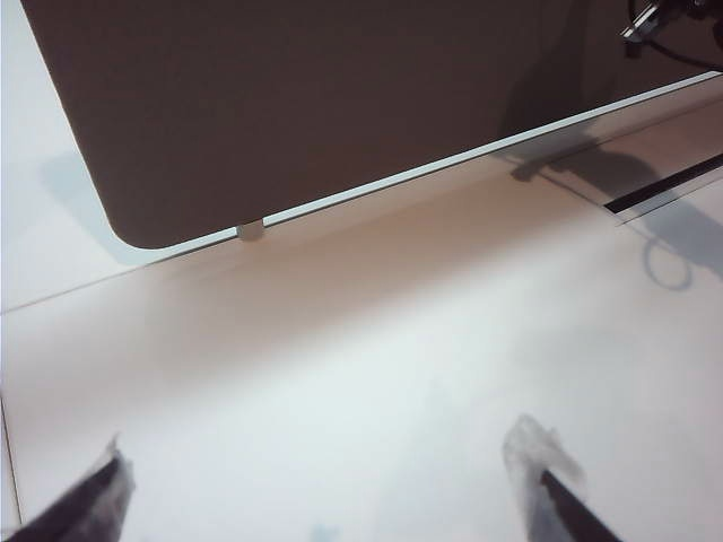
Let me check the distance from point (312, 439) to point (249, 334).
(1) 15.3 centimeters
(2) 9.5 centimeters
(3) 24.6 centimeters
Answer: (2) 9.5 centimeters
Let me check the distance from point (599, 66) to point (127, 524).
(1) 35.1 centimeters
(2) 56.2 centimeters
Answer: (2) 56.2 centimeters
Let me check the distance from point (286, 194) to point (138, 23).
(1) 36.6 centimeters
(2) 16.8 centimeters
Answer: (2) 16.8 centimeters
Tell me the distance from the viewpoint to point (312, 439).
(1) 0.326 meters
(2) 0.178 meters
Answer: (1) 0.326 meters
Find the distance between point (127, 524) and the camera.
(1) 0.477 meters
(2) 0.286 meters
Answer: (2) 0.286 meters
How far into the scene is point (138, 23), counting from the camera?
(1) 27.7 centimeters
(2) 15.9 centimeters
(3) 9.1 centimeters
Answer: (1) 27.7 centimeters
